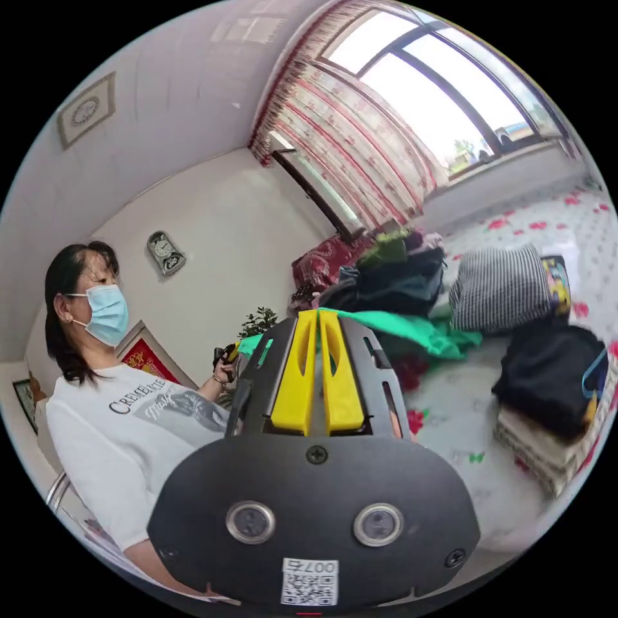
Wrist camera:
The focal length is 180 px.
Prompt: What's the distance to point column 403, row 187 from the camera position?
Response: Approx. 4.5 feet

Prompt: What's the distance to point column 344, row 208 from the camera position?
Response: Approx. 5.7 feet

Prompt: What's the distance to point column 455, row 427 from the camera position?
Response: Approx. 0.9 feet

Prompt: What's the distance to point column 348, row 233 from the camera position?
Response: Approx. 5.8 feet

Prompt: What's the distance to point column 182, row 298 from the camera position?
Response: Approx. 4.9 feet

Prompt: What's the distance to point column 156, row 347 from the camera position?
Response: Approx. 4.6 feet

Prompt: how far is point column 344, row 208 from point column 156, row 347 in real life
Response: Approx. 7.9 feet

